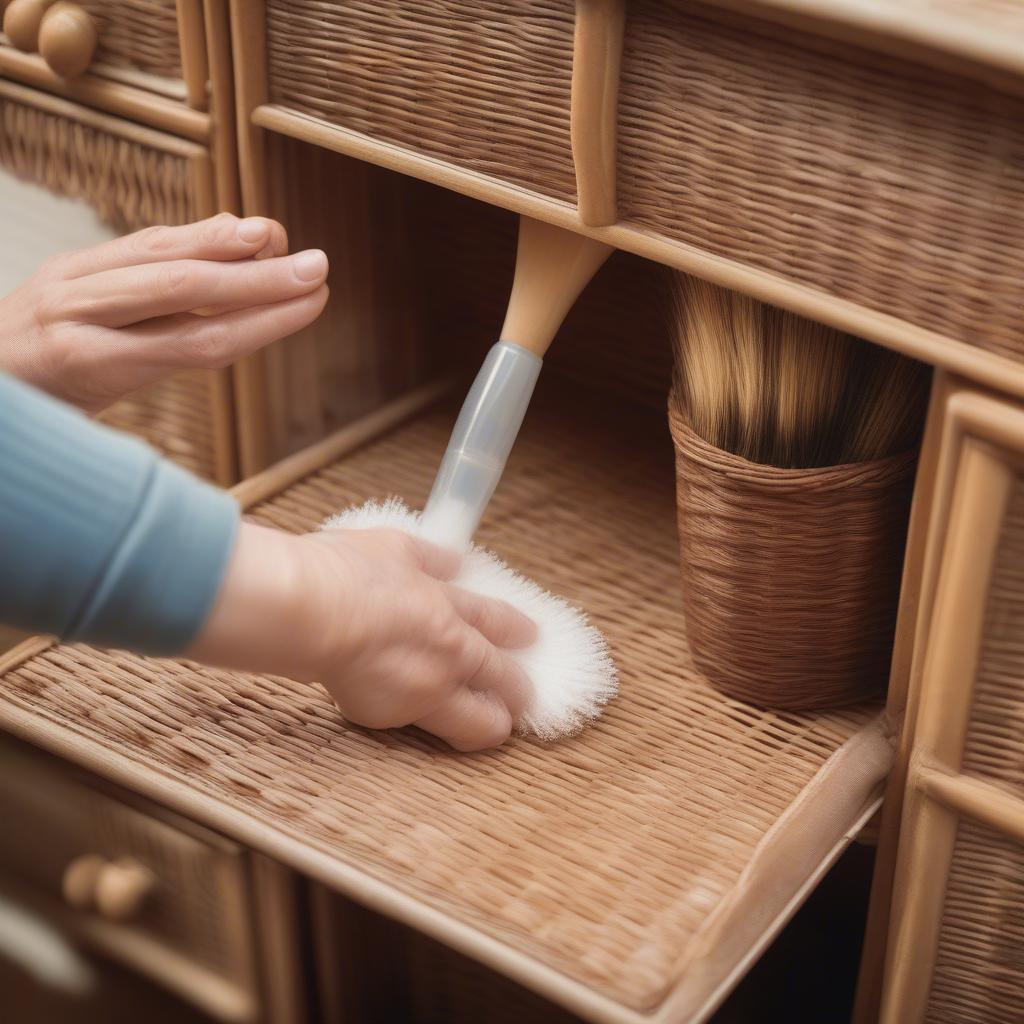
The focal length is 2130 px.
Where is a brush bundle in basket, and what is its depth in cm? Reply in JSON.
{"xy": [788, 498], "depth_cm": 85.2}
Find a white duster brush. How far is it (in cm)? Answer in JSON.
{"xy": [480, 467], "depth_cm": 91.6}
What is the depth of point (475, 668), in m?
0.84
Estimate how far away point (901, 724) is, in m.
0.86
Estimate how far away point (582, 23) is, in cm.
80.0
